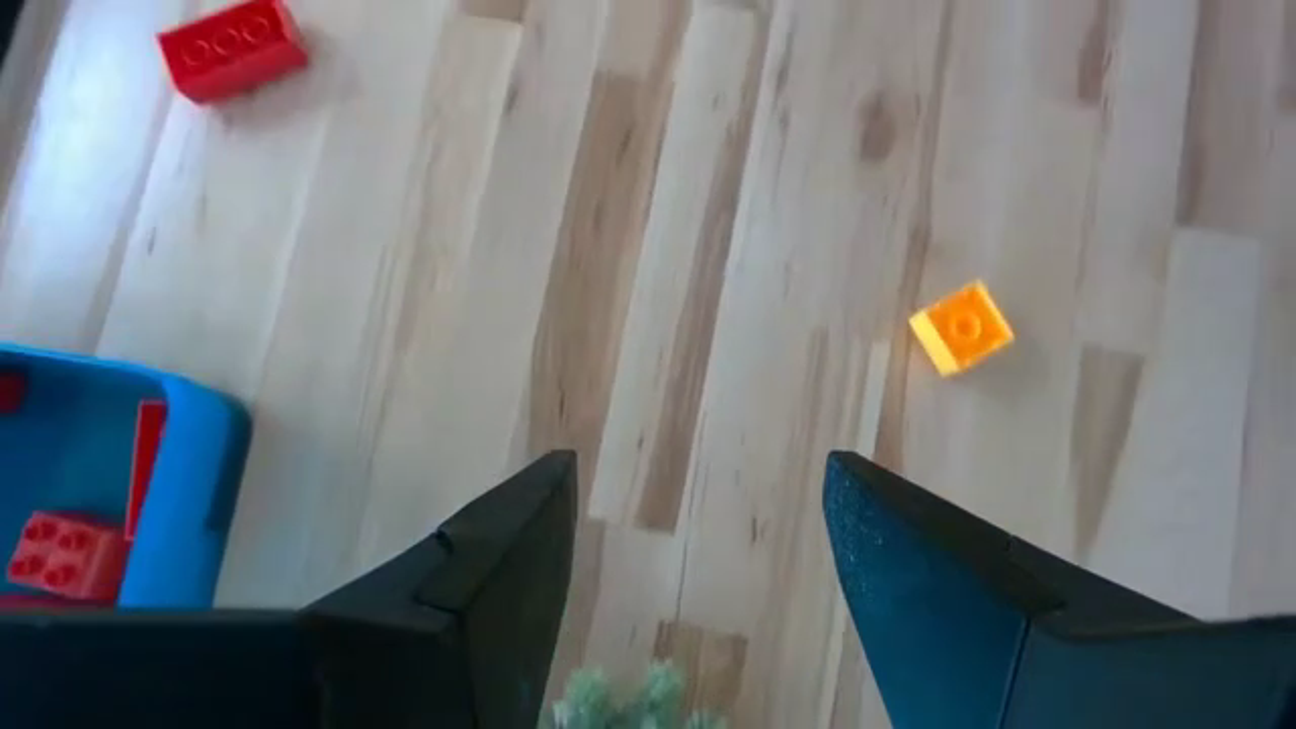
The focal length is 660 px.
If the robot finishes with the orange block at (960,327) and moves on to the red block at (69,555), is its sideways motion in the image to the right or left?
left
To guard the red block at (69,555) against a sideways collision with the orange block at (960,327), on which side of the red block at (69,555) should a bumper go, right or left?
right
